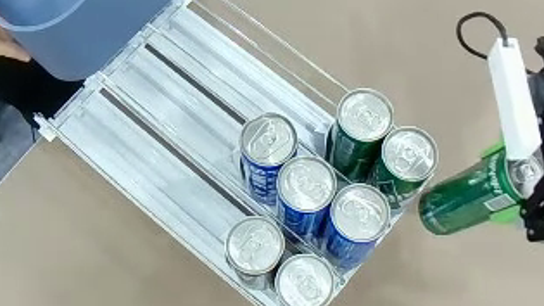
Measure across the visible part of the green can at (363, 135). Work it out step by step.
Physical size ≈ 4.3 cm
Endpoints: (336, 124), (380, 143)
Apparent size = √((380 − 336)² + (143 − 124)²) = 48 px
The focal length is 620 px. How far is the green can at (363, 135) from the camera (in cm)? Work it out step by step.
Depth = focal length × physical size ÷ apparent size = 620 × 4.3 ÷ 48 = 55.5 cm
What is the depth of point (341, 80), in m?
0.71
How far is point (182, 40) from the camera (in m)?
0.72
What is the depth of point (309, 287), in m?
0.53
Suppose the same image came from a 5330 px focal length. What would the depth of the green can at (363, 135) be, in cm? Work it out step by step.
Depth = focal length × physical size ÷ apparent size = 5330 × 4.3 ÷ 48 = 477.5 cm
